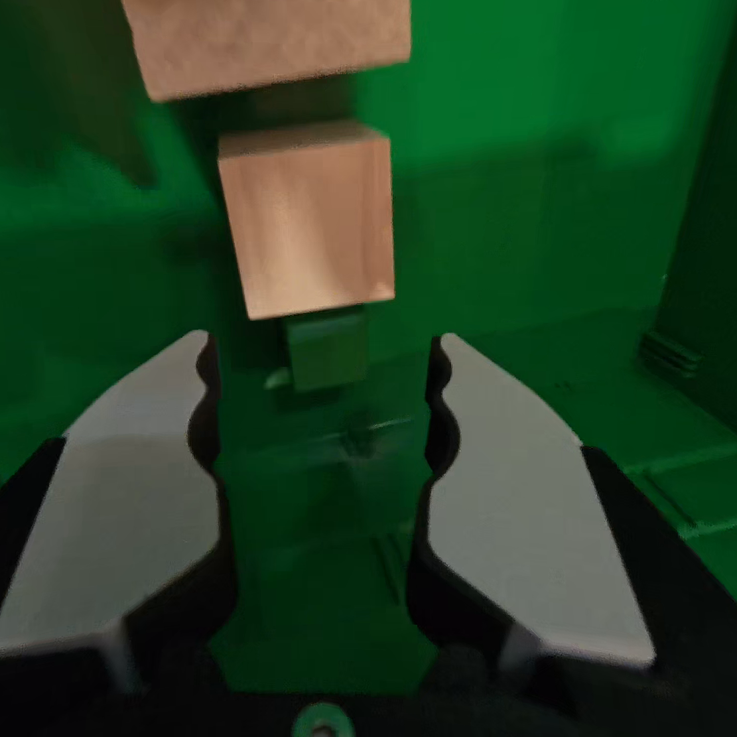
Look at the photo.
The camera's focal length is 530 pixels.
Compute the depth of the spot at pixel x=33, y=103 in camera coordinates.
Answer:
Looks like 5.1 inches.
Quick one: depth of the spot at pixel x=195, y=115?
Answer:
Around 5.6 inches.
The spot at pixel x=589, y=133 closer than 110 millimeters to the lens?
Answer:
No.
